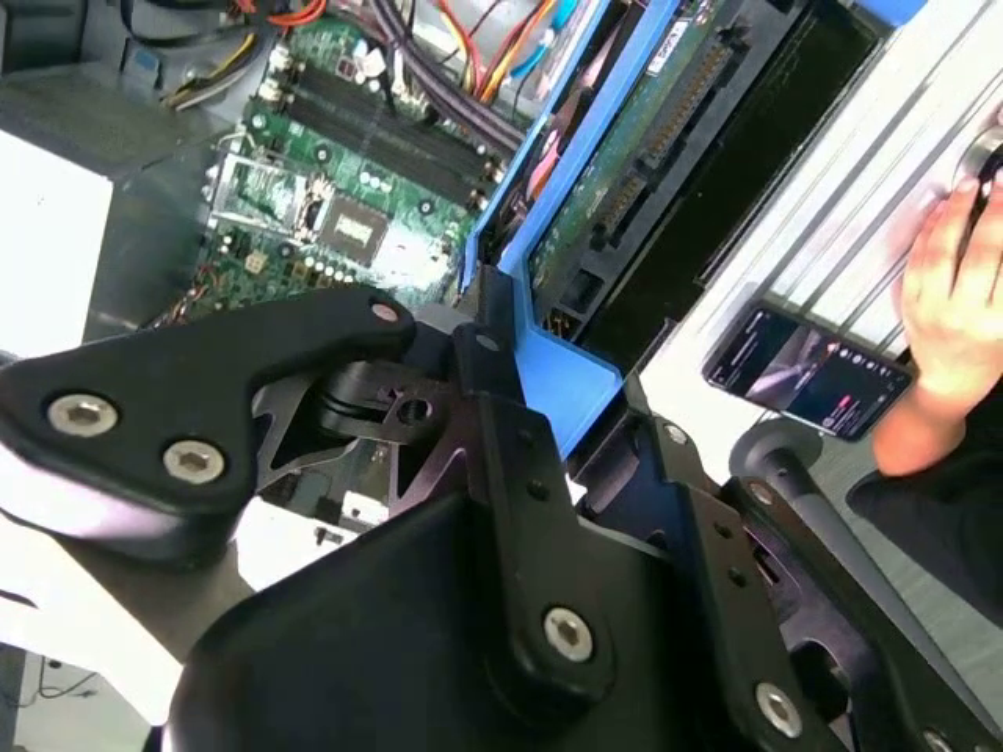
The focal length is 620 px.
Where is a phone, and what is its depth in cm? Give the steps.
Location: (778, 361)
Edge pixels: (789, 415), (827, 331)
Span in the image = sqrt((827 - 789)^2 + (415 - 331)^2) = 92 px
True span ≈ 7.7 cm
Depth = focal length * true span / span in the image = 620 * 7.7 / 92 = 51.9 cm
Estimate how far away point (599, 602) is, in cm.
7.0
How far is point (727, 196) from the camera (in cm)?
11.8
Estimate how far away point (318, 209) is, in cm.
42.3
